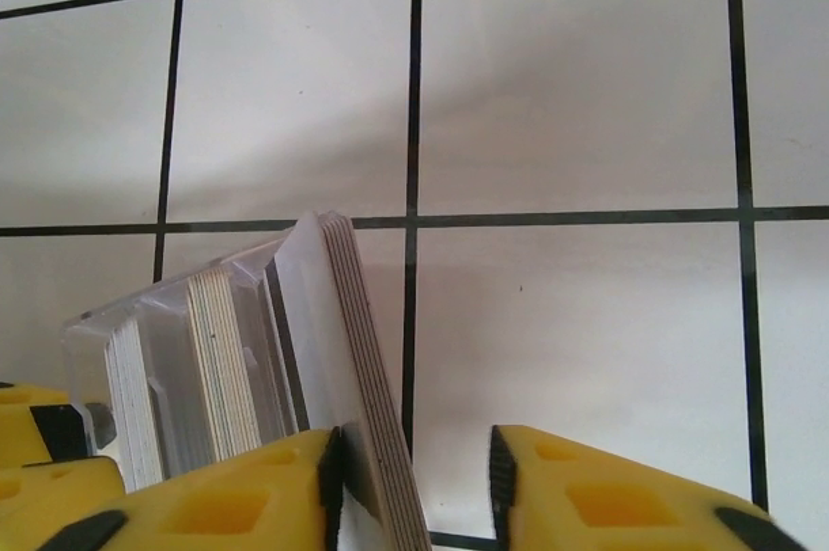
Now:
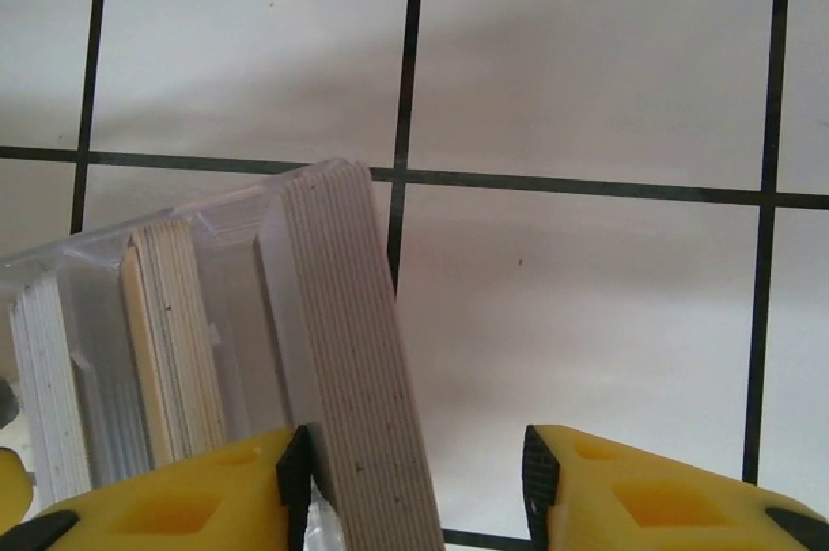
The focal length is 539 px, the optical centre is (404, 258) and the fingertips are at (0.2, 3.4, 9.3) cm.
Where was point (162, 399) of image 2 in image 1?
[211, 408]
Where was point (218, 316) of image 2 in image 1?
[253, 343]
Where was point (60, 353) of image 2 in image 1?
[140, 379]
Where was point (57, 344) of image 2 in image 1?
[138, 371]
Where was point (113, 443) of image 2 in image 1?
[181, 450]
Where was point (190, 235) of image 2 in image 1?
[228, 278]
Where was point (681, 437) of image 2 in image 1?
[684, 441]
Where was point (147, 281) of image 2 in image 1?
[197, 316]
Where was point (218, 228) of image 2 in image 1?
[253, 273]
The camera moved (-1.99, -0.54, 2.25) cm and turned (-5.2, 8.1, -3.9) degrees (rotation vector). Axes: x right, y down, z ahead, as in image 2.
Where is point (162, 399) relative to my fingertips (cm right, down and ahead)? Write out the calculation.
In image 1: (211, 408)
Lens distortion: small
Corrected for the turn = (211, 408) rotated by (5.2, -8.1, 3.9) degrees = (116, 348)
Shift in y = 348 − 399 = -51 px
Pixels from centre = 348 − 258 = 90 px
Depth = (focal length × move down − pixels from centre × move ahead) ÷ shift = (539 × (-0.54) − 90 × 2.25) ÷ (-51) = (-291.06 − 202.5) ÷ (-51) = -493.56 ÷ (-51) = 9.7 cm
Right of the camera = (x − centre x) × depth ÷ focal length = (162 − 404) × 9.7 ÷ 539 = -4.4 cm
Down from the camera = (y − centre y) × depth ÷ focal length = (399 − 258) × 9.7 ÷ 539 = 2.5 cm
Offset = (right, down, depth) − fingertips = (-4.4, 2.5, 9.7) − (0.2, 3.4, 9.3) = (-4.6, -0.9, 0.4) cm
Would closing now pinch that exact spot? maybe
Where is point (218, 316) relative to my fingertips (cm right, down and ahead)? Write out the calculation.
In image 1: (253, 343)
Lens distortion: small
Corrected for the turn = (253, 343) rotated by (5.2, -8.1, 3.9) degrees = (165, 283)
Shift in x = 165 − 218 = -53 px
Pixels from centre = 165 − 404 = -239 px
Depth = (focal length × move right − pixels from centre × move ahead) ÷ shift = (539 × (-1.99) − (-239) × 2.25) ÷ (-53) = (-1072.61 − (-537.75)) ÷ (-53) = -534.86 ÷ (-53) = 10.1 cm
Right of the camera = (x − centre x) × depth ÷ focal length = (218 − 404) × 10.1 ÷ 539 = -3.5 cm
Down from the camera = (y − centre y) × depth ÷ focal length = (316 − 258) × 10.1 ÷ 539 = 1.1 cm
Offset = (right, down, depth) − fingertips = (-3.5, 1.1, 10.1) − (0.2, 3.4, 9.3) = (-3.7, -2.3, 0.8) cm
Would closing now pinch that exact spot? no
